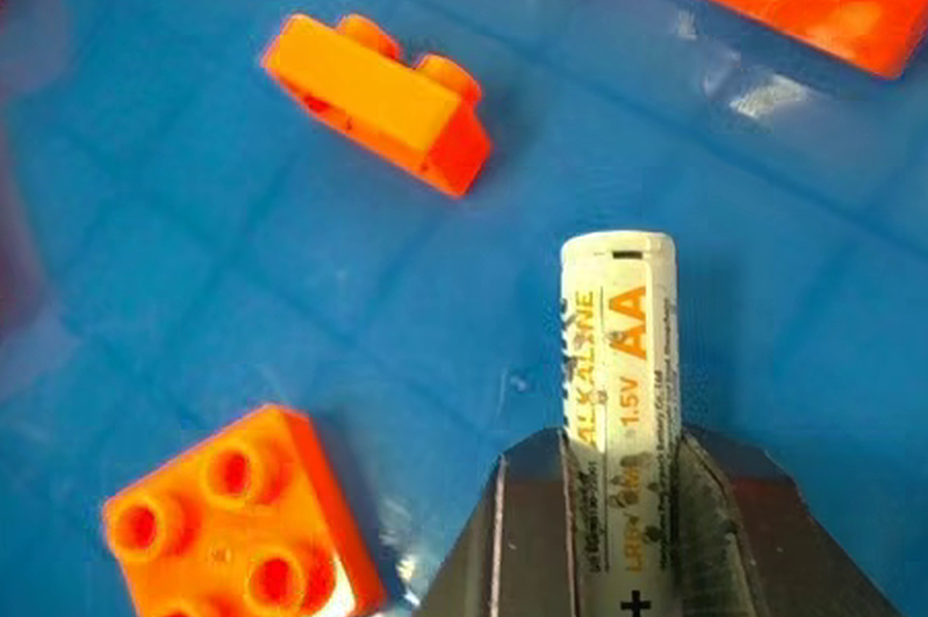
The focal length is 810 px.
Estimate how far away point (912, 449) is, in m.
0.10
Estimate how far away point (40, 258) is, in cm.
14.5
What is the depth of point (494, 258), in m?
0.12
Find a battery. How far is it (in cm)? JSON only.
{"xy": [618, 274], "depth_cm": 10.1}
